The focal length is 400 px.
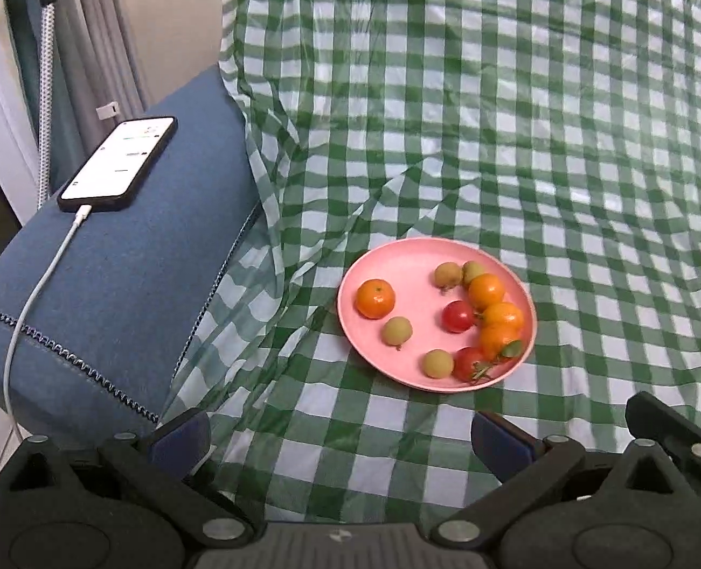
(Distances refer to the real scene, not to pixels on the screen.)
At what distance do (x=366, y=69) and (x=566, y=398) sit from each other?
0.55 meters

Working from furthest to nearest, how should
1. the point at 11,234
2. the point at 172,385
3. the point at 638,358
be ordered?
the point at 11,234 → the point at 638,358 → the point at 172,385

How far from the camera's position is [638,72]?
0.51 meters

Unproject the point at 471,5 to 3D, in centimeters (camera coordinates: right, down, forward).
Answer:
(19.8, -46.2, 51.9)

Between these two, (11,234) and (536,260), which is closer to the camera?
(536,260)

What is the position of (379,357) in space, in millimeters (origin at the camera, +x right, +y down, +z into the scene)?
(26, 66, 358)

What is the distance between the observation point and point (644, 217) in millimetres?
512

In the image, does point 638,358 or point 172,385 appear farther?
point 638,358

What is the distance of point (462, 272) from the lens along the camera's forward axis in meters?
0.42

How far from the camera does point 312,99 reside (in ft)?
1.88

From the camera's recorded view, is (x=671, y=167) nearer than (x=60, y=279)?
No

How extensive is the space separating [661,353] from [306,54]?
63.7 cm

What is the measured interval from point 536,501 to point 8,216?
3.888 feet

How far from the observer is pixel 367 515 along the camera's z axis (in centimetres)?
26.7

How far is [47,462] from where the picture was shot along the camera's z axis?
0.215 ft

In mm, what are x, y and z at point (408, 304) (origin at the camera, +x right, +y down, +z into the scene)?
(59, 20, 405)

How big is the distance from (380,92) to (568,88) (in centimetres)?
32.5

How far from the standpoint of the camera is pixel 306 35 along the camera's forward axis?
0.55 meters

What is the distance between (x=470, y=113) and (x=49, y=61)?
2.395ft

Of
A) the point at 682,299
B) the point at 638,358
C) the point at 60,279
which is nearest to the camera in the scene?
the point at 60,279

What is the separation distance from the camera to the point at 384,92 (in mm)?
589

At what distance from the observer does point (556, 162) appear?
568mm

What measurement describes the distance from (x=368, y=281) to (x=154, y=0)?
0.91 meters
